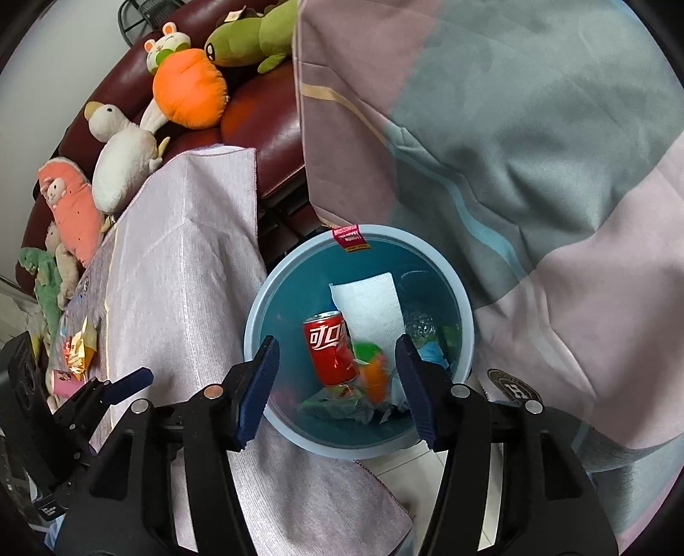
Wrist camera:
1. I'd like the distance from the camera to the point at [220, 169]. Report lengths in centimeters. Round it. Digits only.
45
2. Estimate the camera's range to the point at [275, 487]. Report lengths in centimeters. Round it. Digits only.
16
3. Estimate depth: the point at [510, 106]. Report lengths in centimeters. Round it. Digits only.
9
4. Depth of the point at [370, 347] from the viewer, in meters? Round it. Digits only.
0.28
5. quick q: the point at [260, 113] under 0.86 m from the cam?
yes
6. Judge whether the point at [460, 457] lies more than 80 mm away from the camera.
no
